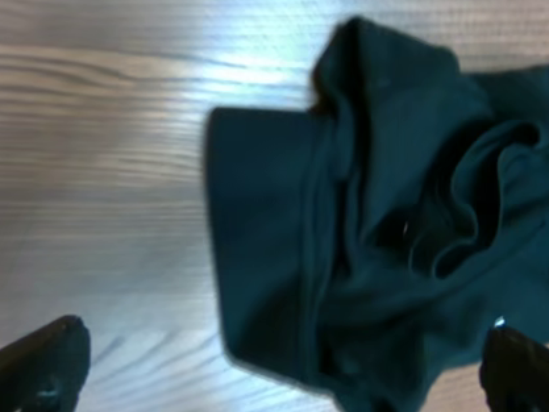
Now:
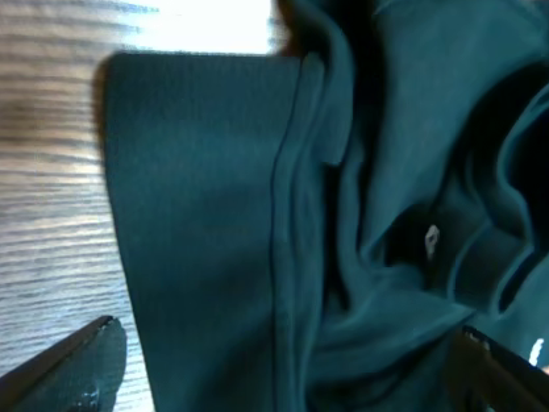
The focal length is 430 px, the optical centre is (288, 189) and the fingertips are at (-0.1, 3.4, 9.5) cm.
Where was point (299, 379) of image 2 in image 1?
[312, 319]
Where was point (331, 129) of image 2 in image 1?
[339, 158]
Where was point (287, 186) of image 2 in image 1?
[312, 191]
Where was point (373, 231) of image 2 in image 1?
[367, 223]
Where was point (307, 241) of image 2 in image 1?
[323, 227]
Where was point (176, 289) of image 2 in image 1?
[238, 251]
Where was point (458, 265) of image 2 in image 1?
[415, 246]
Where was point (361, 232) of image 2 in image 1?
[360, 224]
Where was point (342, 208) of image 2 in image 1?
[348, 207]
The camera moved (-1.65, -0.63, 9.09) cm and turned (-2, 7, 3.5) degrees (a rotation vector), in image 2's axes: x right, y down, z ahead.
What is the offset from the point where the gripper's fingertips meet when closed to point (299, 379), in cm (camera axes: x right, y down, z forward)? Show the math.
Same point in image 1: (312, 319)
Lens distortion: small
Corrected for the turn = (312, 319) rotated by (2, -7, -3.5) degrees = (267, 303)
Disparity in y = 303 − 379 = -76 px
Pixels from centre = 303 − 189 = 114 px
Depth = (focal length × move down − pixels from centre × move ahead) ÷ disparity = (430 × (-0.63) − 114 × 9.09) ÷ (-76) = (-270.9 − 1036.26) ÷ (-76) = -1307.16 ÷ (-76) = 17.2 cm
Right of the camera = (x − centre x) × depth ÷ focal length = (299 − 288) × 17.2 ÷ 430 = 0.4 cm
Down from the camera = (y − centre y) × depth ÷ focal length = (379 − 189) × 17.2 ÷ 430 = 7.6 cm
Offset = (right, down, depth) − fingertips = (0.4, 7.6, 17.2) − (-0.1, 3.4, 9.5) = (0.5, 4.2, 7.7) cm
Would the fingertips close on that exact spot? no
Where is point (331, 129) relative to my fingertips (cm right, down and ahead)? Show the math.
Same point in image 1: (339, 158)
Lens distortion: small
Corrected for the turn = (339, 158) rotated by (2, -7, -3.5) degrees = (284, 142)
Disparity in x = 284 − 331 = -47 px
Pixels from centre = 284 − 288 = -4 px
Depth = (focal length × move right − pixels from centre × move ahead) ÷ disparity = (430 × (-1.65) − (-4) × 9.09) ÷ (-47) = (-709.5 − (-36.36)) ÷ (-47) = -673.14 ÷ (-47) = 14.3 cm
Right of the camera = (x − centre x) × depth ÷ focal length = (331 − 288) × 14.3 ÷ 430 = 1.4 cm
Down from the camera = (y − centre y) × depth ÷ focal length = (129 − 189) × 14.3 ÷ 430 = -2.0 cm
Offset = (right, down, depth) − fingertips = (1.4, -2.0, 14.3) − (-0.1, 3.4, 9.5) = (1.5, -5.4, 4.8) cm
Would the fingertips close on that exact spot? no
